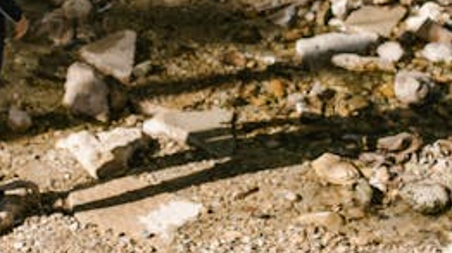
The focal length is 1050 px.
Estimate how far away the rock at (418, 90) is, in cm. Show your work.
Endpoints: (392, 88), (437, 88)
Real span ~ 21.7 cm
Span in pixels = 437 - 392 = 45 px
Distance = focal length * real span / span in pixels = 1050 * 21.7 / 45 = 506.3 cm
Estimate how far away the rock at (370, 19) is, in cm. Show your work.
Endpoints: (343, 21), (403, 20)
Real span ~ 31.9 cm
Span in pixels = sqrt((403 - 343)**2 + (21 - 20)**2) = 60 px
Distance = focal length * real span / span in pixels = 1050 * 31.9 / 60 = 558.2 cm
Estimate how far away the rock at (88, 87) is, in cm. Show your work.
Endpoints: (85, 63), (85, 117)
Real span ~ 25.6 cm
Span in pixels = 117 - 63 = 54 px
Distance = focal length * real span / span in pixels = 1050 * 25.6 / 54 = 497.8 cm
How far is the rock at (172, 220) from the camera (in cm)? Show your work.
Endpoints: (146, 234), (197, 202)
Real span ~ 25.1 cm
Span in pixels = sqrt((197 - 146)**2 + (234 - 202)**2) = 60 px
Distance = focal length * real span / span in pixels = 1050 * 25.1 / 60 = 439.2 cm
